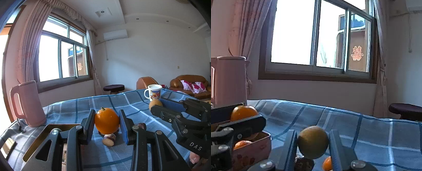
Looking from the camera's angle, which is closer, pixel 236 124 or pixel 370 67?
pixel 236 124

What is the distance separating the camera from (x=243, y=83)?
0.528 meters

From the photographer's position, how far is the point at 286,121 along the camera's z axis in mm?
508

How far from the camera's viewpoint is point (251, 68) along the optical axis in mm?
1222

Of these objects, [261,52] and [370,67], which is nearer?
[261,52]

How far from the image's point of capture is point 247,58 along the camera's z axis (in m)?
1.099

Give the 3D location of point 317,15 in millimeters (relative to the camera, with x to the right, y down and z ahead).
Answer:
(22, -803, 1661)

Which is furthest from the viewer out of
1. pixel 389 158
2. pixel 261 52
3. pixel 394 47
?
pixel 394 47

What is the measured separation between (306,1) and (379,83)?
1693 millimetres

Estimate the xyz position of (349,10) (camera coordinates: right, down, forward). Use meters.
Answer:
(0.458, -1.052, 1.967)

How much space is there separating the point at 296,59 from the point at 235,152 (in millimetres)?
1449

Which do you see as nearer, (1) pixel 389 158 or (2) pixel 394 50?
(1) pixel 389 158

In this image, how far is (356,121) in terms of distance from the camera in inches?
18.59

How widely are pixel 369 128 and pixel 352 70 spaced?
182.6 centimetres

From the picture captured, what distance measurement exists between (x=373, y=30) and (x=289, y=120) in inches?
91.85

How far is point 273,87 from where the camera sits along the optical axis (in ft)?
4.514

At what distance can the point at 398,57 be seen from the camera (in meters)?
2.424

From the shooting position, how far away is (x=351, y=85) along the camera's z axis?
2.069 meters

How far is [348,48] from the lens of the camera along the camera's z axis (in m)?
2.026

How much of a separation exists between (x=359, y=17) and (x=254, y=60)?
173.8cm

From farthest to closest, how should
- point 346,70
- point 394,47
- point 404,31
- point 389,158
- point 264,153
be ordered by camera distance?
point 394,47, point 404,31, point 346,70, point 389,158, point 264,153

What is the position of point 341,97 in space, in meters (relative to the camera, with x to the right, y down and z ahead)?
(0.323, 0.148, 1.976)

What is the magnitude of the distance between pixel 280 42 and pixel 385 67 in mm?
1839
